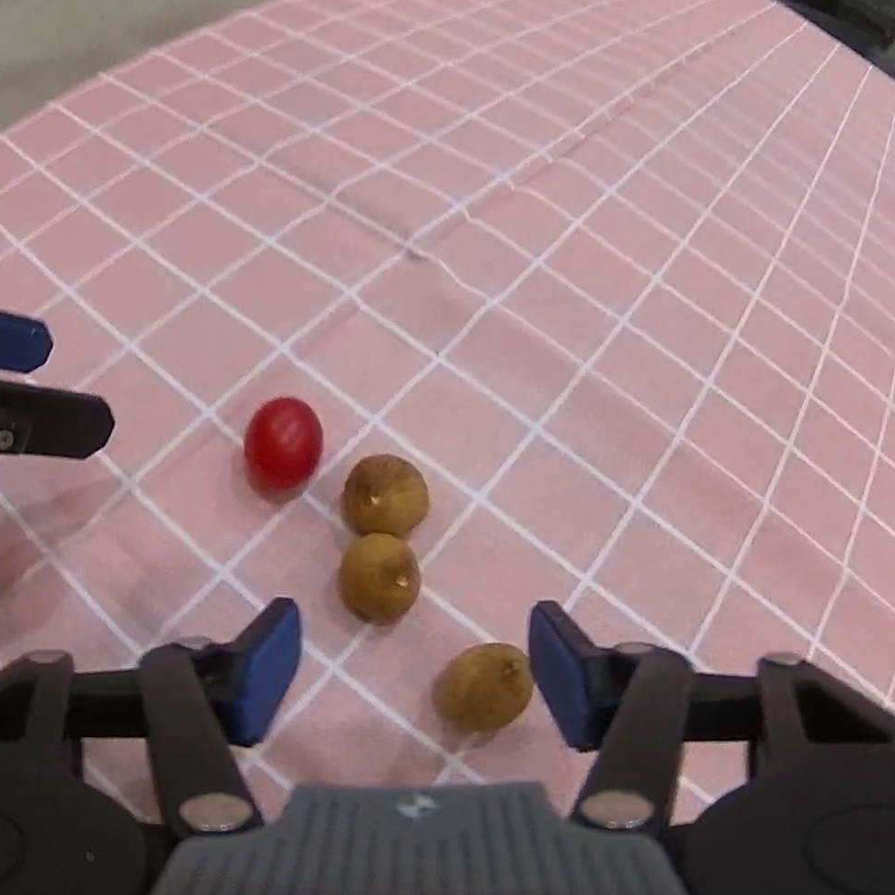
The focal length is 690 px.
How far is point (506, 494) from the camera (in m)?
0.241
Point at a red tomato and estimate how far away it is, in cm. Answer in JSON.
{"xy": [283, 433], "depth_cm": 21.5}
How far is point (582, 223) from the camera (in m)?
0.321
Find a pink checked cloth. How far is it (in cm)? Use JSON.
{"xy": [572, 227], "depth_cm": 31.8}
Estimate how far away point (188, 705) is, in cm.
7.9
